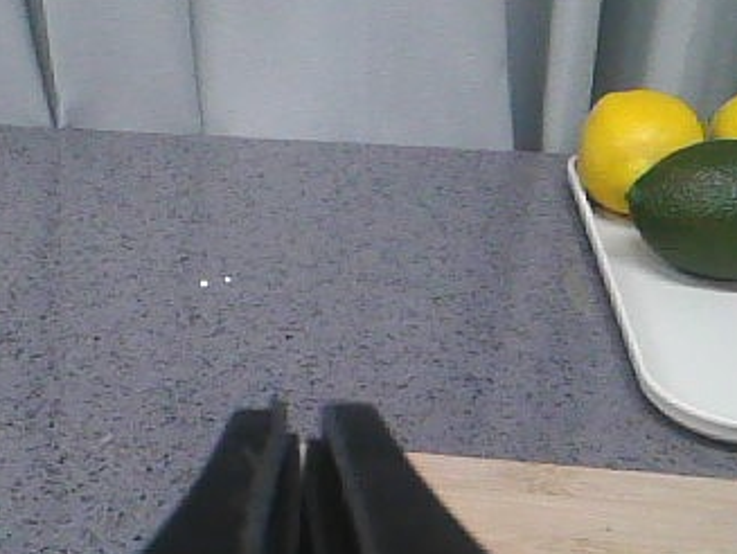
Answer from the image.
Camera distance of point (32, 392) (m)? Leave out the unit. 0.431
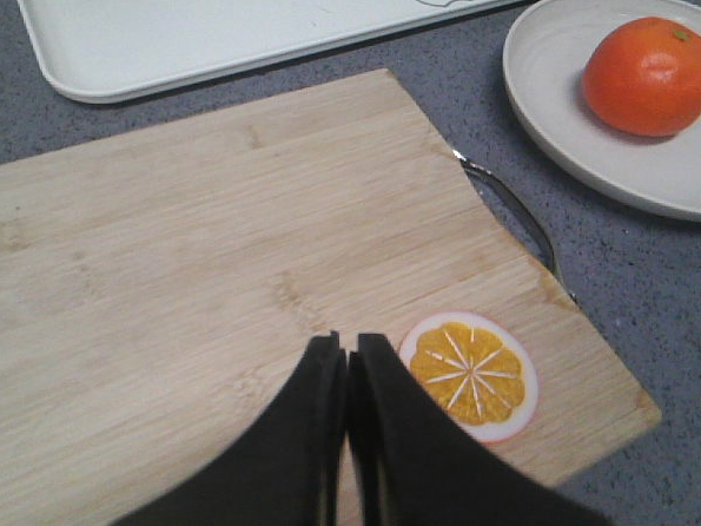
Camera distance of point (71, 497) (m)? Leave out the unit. 0.207
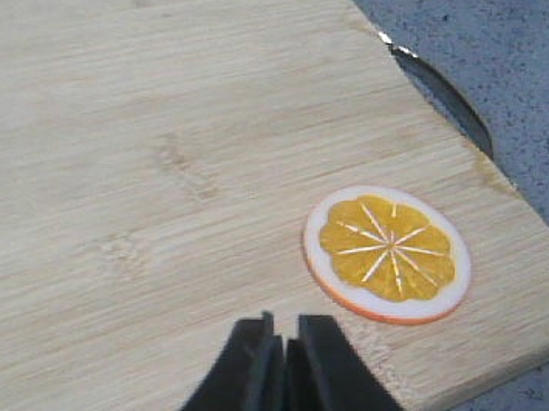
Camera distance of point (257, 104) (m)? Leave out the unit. 0.303
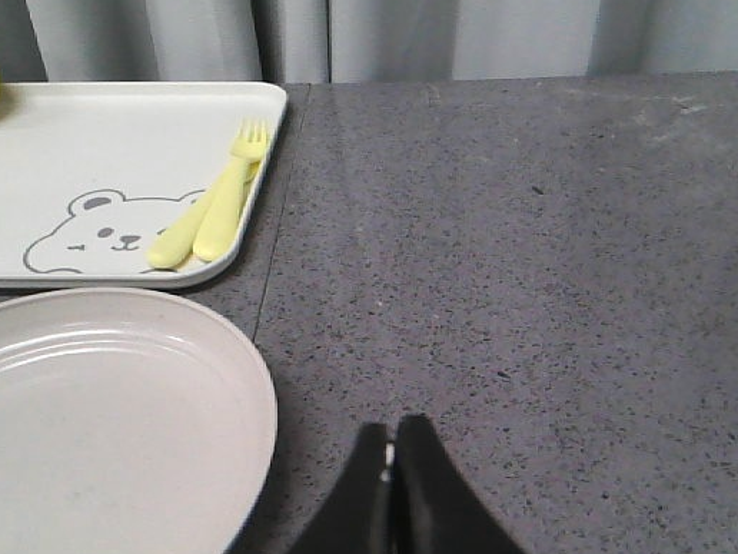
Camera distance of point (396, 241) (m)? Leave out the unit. 0.427
